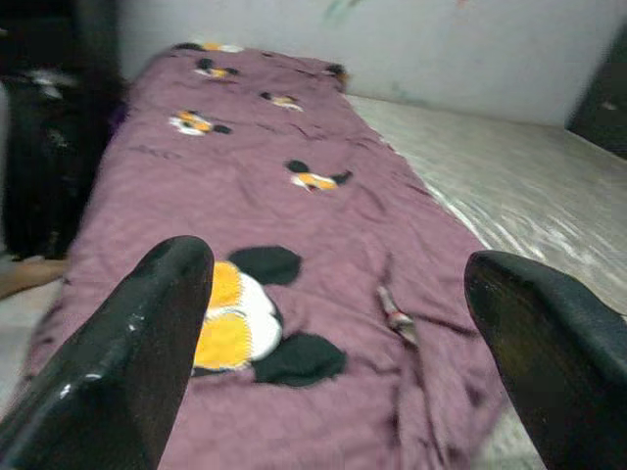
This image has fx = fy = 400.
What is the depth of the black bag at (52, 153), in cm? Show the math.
Actual size ≈ 44.3 cm
Edge pixels: (52, 87), (52, 258)
Size in pixels = 258 - 87 = 171 px
Distance from the camera = focal length · actual size / size in pixels = 400 · 44.3 / 171 = 103.6 cm
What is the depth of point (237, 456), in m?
0.31
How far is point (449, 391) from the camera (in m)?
0.34
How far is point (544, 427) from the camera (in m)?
0.07
